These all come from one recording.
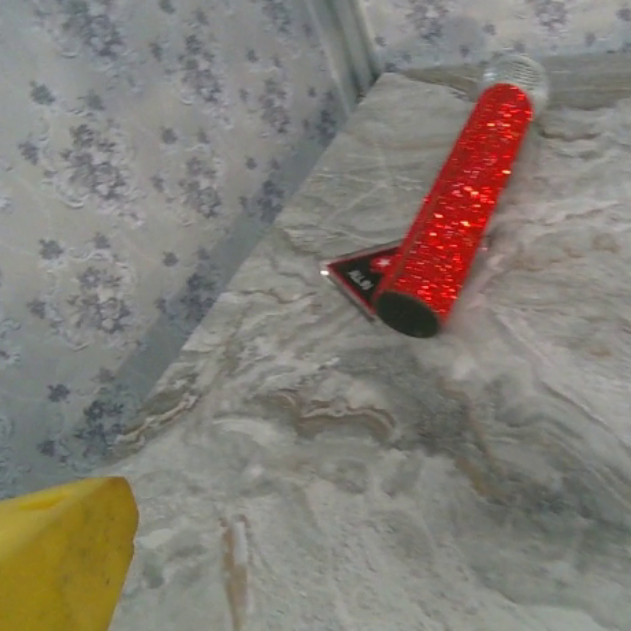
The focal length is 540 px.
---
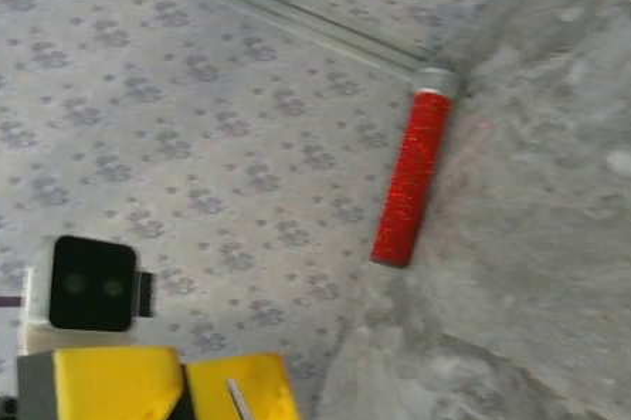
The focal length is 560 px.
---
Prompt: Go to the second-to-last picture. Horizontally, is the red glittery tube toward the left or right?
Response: right

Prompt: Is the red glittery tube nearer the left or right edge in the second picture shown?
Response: right

